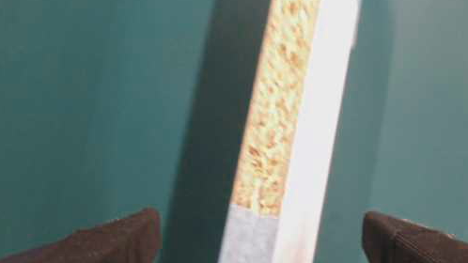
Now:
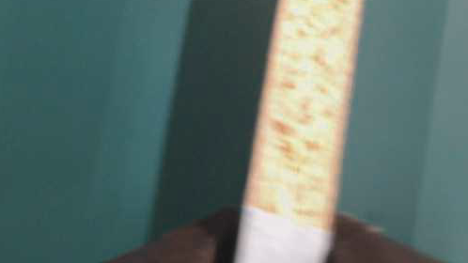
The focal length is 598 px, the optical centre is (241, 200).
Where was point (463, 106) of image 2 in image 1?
[399, 136]
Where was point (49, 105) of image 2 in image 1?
[83, 144]
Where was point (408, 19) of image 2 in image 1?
[357, 72]
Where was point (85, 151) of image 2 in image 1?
[112, 179]
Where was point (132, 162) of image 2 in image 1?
[149, 186]
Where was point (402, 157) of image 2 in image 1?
[355, 175]
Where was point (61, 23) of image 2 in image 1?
[92, 80]
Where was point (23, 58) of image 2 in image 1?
[61, 108]
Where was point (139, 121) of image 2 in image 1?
[154, 154]
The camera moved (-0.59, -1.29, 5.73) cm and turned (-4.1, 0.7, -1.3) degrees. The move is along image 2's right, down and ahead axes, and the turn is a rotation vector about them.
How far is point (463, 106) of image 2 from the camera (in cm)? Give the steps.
Match in image 1: (399, 136)
Lens distortion: small
With the camera's turn undone = (399, 136) rotated by (4.1, -0.7, 1.3) degrees = (395, 96)
Disparity in x = 395 − 463 = -68 px
Pixels from centre = 395 − 241 = 154 px
Depth = (focal length × move right − pixels from centre × move ahead) / disparity = (598 × (-0.59) − 154 × 5.73) / (-68) = (-352.82 − 882.42) / (-68) = -1235.24 / (-68) = 18.2 cm
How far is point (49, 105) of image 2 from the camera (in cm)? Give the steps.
Match in image 1: (83, 144)
Lens distortion: small
With the camera's turn undone = (83, 144) rotated by (4.1, -0.7, 1.3) degrees = (75, 96)
Disparity in x = 75 − 49 = 26 px
Pixels from centre = 75 − 241 = -166 px
Depth = (focal length × move right − pixels from centre × move ahead) / disparity = (598 × (-0.59) − (-166) × 5.73) / 26 = (-352.82 − (-951.18)) / 26 = 598.36 / 26 = 23.0 cm
